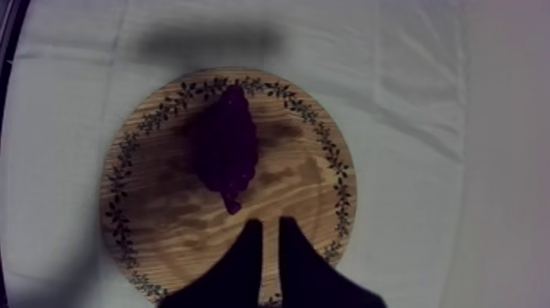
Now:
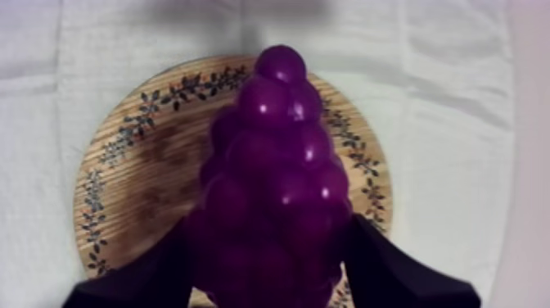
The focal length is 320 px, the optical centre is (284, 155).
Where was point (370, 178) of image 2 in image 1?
[340, 178]
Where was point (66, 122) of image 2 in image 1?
[115, 92]
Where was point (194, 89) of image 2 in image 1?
[221, 87]
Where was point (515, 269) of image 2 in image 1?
[460, 284]
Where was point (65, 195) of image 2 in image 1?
[99, 150]
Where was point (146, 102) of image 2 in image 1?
[185, 90]
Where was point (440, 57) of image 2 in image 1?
[405, 96]
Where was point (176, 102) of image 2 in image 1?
[206, 94]
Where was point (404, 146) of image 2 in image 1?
[369, 159]
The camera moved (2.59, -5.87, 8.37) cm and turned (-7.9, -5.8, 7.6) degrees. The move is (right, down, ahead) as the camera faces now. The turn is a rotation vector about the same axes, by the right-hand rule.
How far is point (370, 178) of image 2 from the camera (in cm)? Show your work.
In image 1: (340, 178)
Lens distortion: small
Without the rotation = (340, 178) rotated by (7.9, 5.8, -7.6) degrees = (374, 124)
Shift in y = 124 − 178 = -54 px
Pixels from centre = 124 − 155 = -31 px
Depth = (focal length × move down − pixels from centre × move ahead) / shift = (320 × (-5.87) − (-31) × 8.37) / (-54) = (-1878.4 − (-259.47)) / (-54) = -1618.93 / (-54) = 30.0 cm
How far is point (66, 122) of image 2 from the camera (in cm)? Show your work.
In image 1: (115, 92)
Lens distortion: too large to triangulate
Depth by eye ≈ 22.4 cm
